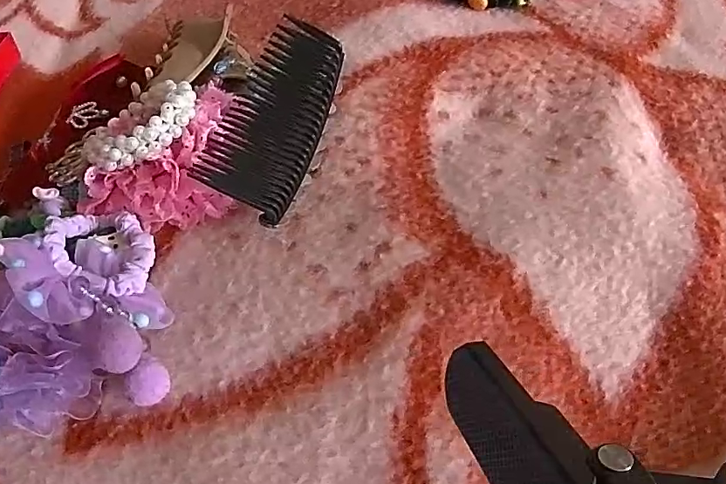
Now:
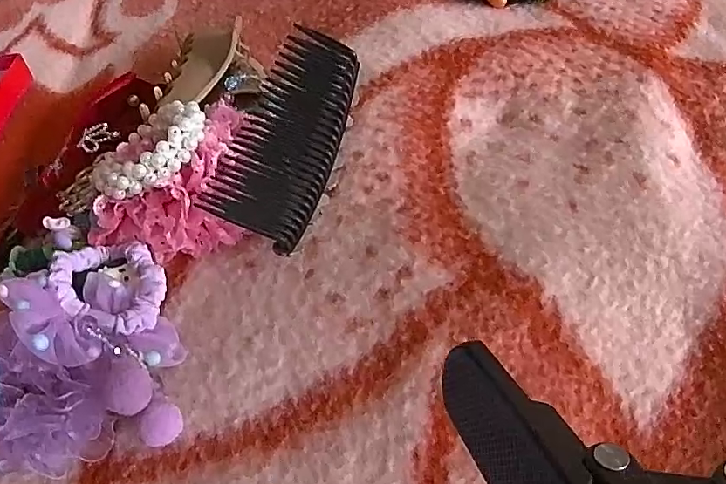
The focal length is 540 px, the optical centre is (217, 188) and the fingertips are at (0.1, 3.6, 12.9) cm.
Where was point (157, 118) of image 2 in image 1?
[148, 96]
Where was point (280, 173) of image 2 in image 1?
[265, 152]
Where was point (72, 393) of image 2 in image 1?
[62, 352]
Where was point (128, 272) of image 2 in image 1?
[118, 240]
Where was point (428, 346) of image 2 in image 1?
[407, 315]
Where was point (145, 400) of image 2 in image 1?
[134, 359]
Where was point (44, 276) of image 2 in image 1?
[38, 237]
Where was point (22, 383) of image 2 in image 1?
[12, 343]
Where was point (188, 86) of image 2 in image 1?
[179, 68]
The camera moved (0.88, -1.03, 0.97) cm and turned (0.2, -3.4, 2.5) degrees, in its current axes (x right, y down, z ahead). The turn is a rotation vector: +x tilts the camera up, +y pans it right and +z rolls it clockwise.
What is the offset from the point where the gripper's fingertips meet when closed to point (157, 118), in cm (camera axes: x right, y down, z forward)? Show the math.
In image 1: (148, 96)
Lens distortion: small
Without the rotation = (148, 96) rotated by (-0.2, 3.4, -2.5) degrees = (177, 101)
Disparity in x = 177 - 157 = 20 px
Pixels from centre = 177 - 217 = -40 px
Depth = (focal length * move right - pixels from centre * move ahead) / disparity = (540 * 0.88 - (-40) * 0.97) / 20 = (475.2 - (-38.8)) / 20 = 514 / 20 = 25.7 cm
Right of the camera = (x - centre x) * depth / focal length = (157 - 217) * 25.7 / 540 = -2.9 cm
Down from the camera = (y - centre y) * depth / focal length = (118 - 188) * 25.7 / 540 = -3.3 cm
From the fingertips = (right, down, depth) - fingertips = (-2.9, -3.3, 25.7) - (0.1, 3.6, 12.9) = (-3.0, -6.9, 12.8) cm
Would the fingertips close on that exact spot? no
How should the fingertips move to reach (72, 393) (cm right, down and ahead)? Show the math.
In image 1: (62, 352)
Lens distortion: too large to triangulate
Depth by eye ~ 17.3 cm
Right of the camera ~ -5.0 cm
Down from the camera ~ 7.1 cm
From the fingertips = (right, down, depth) - fingertips = (-5.0, 7.1, 17.3) - (0.1, 3.6, 12.9) = (-5.1, 3.5, 4.4) cm
Would the fingertips close on that exact spot? no
